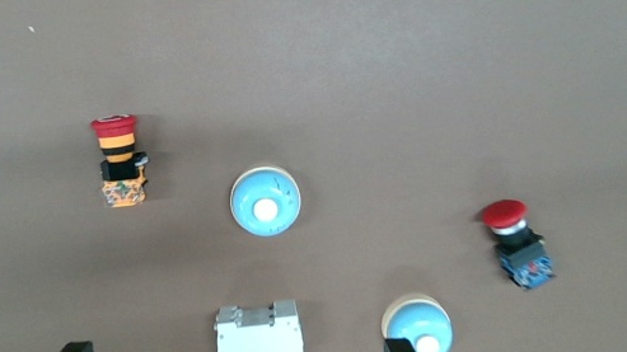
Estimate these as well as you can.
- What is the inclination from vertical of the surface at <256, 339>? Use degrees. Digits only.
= 88
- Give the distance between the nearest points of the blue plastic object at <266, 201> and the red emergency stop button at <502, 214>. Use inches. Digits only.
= 6.7
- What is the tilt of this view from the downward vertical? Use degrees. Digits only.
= 12
